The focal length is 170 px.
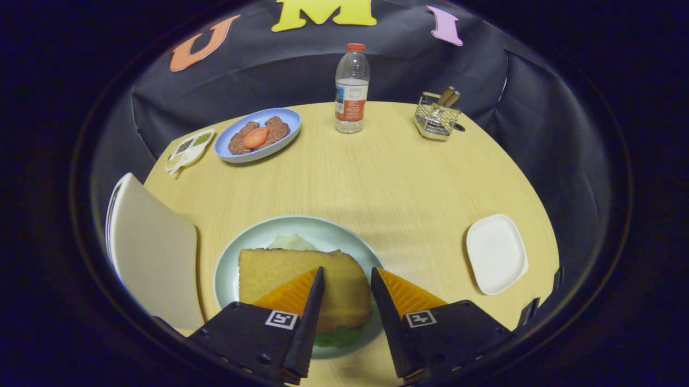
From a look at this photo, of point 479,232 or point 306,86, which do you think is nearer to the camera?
point 479,232

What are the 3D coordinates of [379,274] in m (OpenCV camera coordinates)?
(0.024, 0.073, 0.128)

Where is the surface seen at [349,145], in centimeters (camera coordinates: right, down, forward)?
(-0.1, -11.8, 33.0)

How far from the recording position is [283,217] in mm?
191

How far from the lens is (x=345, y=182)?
10.63 inches

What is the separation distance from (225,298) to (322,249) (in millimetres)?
146

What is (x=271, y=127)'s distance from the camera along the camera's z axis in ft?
1.101

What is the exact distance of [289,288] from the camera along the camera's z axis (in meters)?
0.102

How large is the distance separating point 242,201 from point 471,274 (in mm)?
365

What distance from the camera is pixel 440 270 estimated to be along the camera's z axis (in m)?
0.180

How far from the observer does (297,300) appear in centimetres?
8.8

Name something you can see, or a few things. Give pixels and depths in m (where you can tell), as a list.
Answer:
- empty white tray (496,253)
- wire holder (437,117)
- wooden table (388,182): 0.273 m
- toaster (154,252)
- pale green plate (323,228): 0.195 m
- blue plate (285,116): 0.367 m

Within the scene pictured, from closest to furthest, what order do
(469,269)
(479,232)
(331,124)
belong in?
(469,269) → (479,232) → (331,124)

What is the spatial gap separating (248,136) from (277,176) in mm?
144

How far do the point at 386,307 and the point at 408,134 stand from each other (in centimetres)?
39.6

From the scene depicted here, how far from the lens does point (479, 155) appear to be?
13.53 inches

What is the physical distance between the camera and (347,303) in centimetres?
12.4
